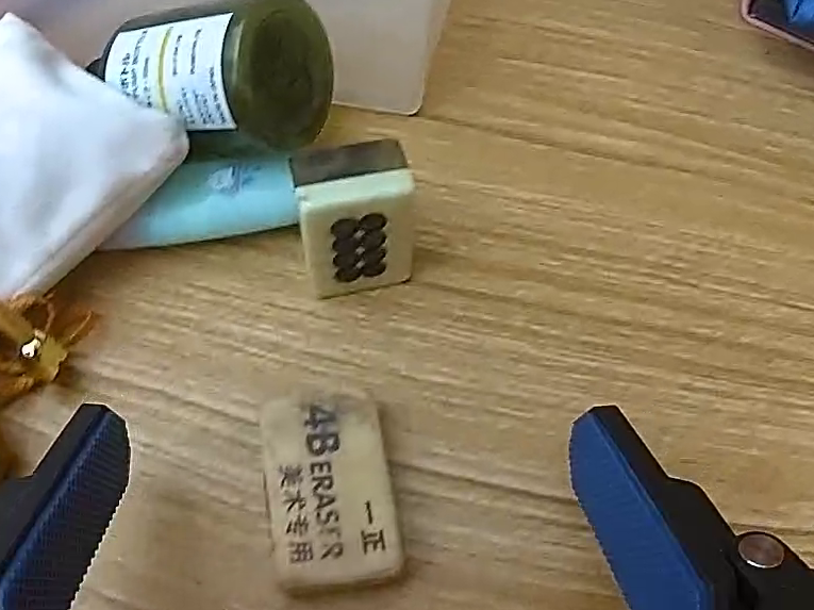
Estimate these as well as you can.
<question>What width must the gripper clear to close on the eraser at [335, 530], in centimetres?</question>
<answer>2</answer>
